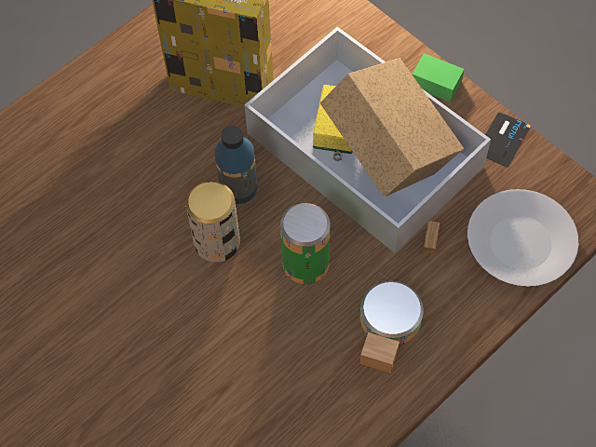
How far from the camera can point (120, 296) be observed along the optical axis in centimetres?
151.8

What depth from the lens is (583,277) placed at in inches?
88.41

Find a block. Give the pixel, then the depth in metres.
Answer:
[379,352], 1.436 metres

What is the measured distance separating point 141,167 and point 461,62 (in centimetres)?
112.8

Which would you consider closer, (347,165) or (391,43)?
(347,165)

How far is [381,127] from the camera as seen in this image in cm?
148.3

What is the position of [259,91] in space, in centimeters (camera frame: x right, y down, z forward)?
(-5.8, -19.8, 162.4)

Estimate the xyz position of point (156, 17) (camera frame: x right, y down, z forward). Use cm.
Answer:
(-20.1, -29.3, 153.7)

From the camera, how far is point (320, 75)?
5.563 feet

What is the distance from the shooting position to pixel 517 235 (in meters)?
1.551

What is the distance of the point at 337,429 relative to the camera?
1.419 m

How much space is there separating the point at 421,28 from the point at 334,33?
969mm

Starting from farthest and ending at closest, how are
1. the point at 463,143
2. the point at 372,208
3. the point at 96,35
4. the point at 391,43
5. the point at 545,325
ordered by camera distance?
1. the point at 96,35
2. the point at 545,325
3. the point at 391,43
4. the point at 463,143
5. the point at 372,208

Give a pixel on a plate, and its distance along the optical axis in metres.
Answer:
(522, 237), 1.549 metres

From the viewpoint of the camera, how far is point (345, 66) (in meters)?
1.704

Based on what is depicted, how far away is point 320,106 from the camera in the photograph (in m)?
1.618

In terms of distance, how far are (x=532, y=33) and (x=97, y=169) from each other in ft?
4.333

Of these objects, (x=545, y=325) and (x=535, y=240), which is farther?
(x=545, y=325)

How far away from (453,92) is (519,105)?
0.849 meters
